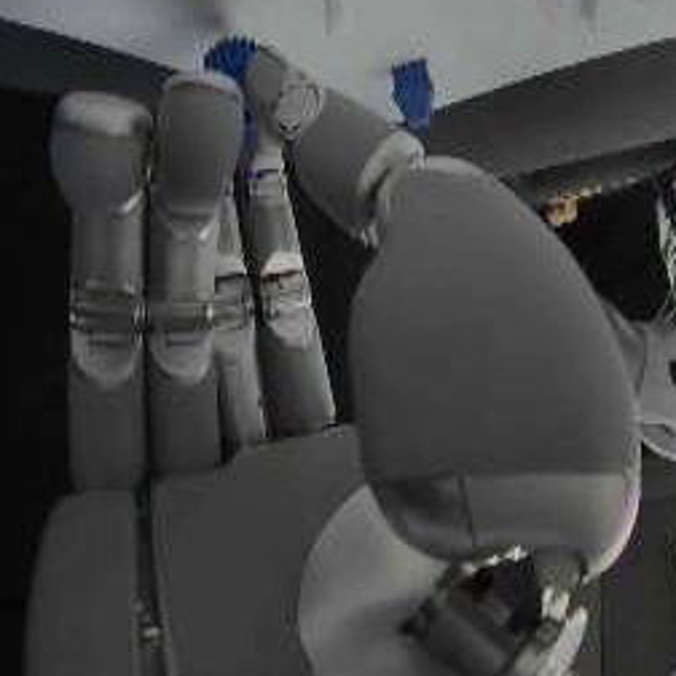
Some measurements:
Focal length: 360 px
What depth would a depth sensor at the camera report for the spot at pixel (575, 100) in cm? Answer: approx. 23.0cm
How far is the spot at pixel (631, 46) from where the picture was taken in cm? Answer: approx. 13.6cm
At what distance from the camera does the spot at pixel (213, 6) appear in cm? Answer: approx. 9.2cm
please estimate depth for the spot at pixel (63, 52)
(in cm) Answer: approx. 10.1cm
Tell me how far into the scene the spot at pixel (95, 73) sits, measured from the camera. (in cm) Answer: approx. 12.3cm
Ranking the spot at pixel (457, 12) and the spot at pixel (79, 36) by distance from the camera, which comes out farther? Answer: the spot at pixel (457, 12)
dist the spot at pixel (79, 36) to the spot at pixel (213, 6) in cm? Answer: approx. 5.3cm
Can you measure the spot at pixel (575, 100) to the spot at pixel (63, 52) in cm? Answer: approx. 34.6cm
